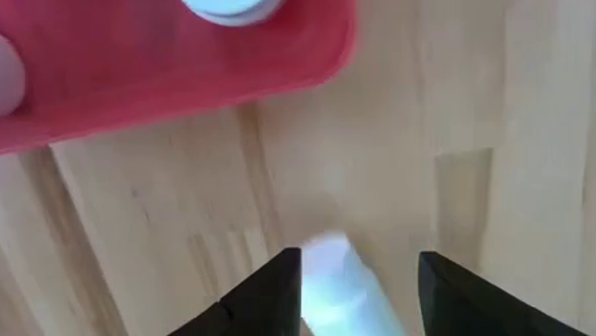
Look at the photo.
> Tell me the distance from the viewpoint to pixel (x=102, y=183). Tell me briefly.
The depth is 22.0 cm.
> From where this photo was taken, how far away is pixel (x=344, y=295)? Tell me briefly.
Depth: 18.0 cm.
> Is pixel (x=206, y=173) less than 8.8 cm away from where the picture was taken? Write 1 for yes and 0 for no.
0
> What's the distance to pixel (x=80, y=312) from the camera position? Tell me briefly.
24.3 cm or so.
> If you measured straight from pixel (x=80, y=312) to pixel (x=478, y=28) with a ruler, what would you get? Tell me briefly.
I'd say 25.8 cm.
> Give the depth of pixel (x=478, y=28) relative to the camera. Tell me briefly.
Roughly 20.4 cm.
